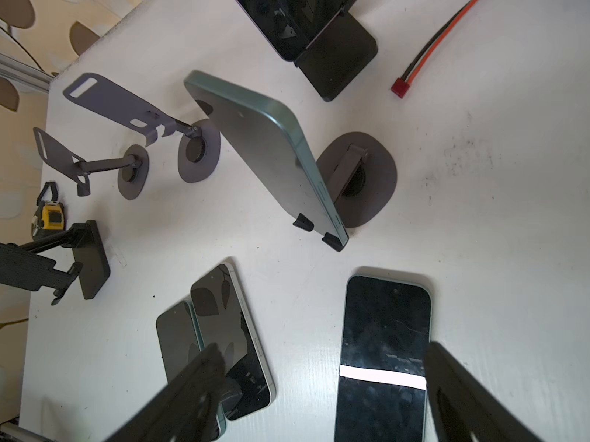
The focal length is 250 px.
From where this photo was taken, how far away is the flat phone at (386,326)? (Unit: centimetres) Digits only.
19.7

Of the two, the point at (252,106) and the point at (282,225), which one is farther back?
point at (282,225)

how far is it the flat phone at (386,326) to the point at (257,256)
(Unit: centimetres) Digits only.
15.2

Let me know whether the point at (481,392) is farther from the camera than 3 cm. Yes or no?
Yes.

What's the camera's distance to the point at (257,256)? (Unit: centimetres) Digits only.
28.6

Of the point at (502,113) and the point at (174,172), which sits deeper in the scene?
point at (174,172)

